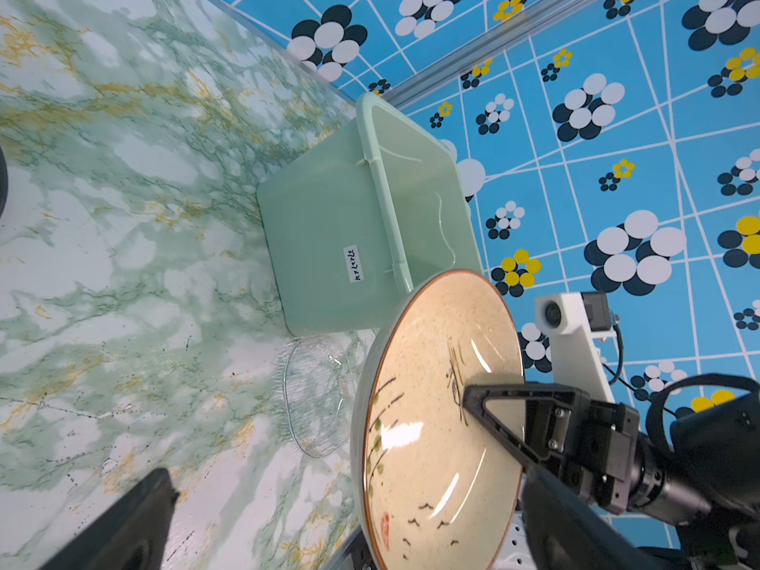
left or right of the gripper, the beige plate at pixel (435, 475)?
Pretty sure it's right.
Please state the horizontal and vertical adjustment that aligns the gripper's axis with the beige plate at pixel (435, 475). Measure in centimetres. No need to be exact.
It's 6 centimetres to the right and 12 centimetres down.
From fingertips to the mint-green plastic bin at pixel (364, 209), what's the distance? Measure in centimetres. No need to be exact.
Around 31 centimetres, I'd say.
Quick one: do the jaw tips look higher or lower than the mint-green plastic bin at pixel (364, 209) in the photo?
In the photo, the jaw tips appear lower than the mint-green plastic bin at pixel (364, 209).
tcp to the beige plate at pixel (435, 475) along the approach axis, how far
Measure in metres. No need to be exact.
0.09 metres.
